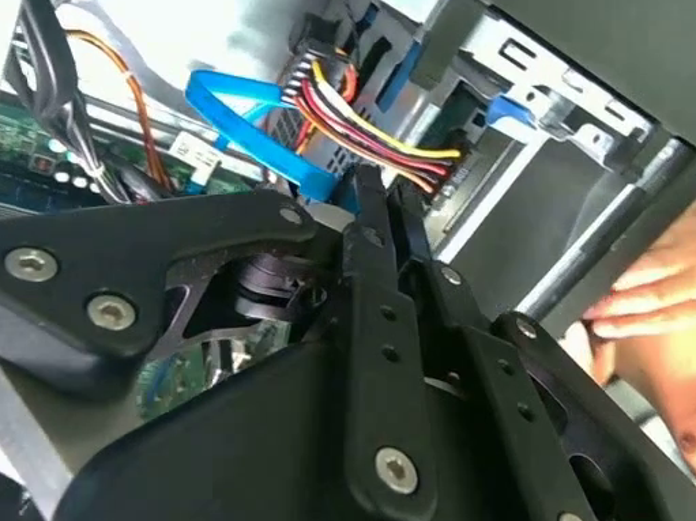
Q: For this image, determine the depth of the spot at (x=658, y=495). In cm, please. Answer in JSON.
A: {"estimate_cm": 8.6}
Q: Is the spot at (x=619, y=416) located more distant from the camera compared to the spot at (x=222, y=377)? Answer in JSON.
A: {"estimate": false}
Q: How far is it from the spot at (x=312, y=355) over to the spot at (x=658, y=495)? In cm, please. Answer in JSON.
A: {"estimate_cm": 5.8}
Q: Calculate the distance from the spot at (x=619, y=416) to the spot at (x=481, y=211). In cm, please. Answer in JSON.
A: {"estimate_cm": 10.8}
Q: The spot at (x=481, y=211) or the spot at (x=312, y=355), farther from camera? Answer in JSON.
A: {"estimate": "spot at (x=481, y=211)"}
